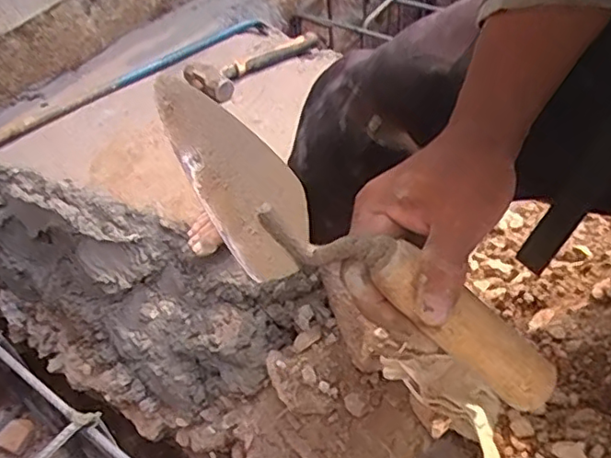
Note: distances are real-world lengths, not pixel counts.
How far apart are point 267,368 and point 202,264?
0.177 metres

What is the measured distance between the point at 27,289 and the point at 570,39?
3.227 ft

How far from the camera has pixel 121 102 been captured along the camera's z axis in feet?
3.601

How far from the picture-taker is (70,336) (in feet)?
3.319

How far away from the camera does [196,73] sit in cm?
111.8

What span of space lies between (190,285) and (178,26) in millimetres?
646

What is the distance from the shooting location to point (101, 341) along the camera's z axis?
97.9 cm

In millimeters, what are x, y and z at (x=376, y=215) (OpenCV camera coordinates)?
(38, -7, 332)

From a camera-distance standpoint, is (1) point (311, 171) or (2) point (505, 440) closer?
(2) point (505, 440)

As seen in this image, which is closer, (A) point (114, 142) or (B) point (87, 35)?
(A) point (114, 142)

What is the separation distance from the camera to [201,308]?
88.5 cm

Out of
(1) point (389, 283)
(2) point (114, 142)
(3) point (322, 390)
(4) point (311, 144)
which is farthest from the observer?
(2) point (114, 142)

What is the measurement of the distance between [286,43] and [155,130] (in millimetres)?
338

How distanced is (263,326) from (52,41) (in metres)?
0.669

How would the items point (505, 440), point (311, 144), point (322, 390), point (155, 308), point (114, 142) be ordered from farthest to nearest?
point (114, 142) > point (155, 308) > point (322, 390) > point (311, 144) > point (505, 440)

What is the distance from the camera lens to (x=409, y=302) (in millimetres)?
322

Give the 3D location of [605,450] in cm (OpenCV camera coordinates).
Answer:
(21.6, 15.9, 45.3)

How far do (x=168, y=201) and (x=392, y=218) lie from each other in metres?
0.646

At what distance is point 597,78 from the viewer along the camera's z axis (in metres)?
0.423

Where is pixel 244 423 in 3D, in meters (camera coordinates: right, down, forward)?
(-0.086, 0.273, 0.853)

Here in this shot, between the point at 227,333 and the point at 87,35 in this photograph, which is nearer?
the point at 227,333

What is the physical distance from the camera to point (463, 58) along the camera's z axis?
17.72 inches

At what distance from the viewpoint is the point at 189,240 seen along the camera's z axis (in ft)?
2.806
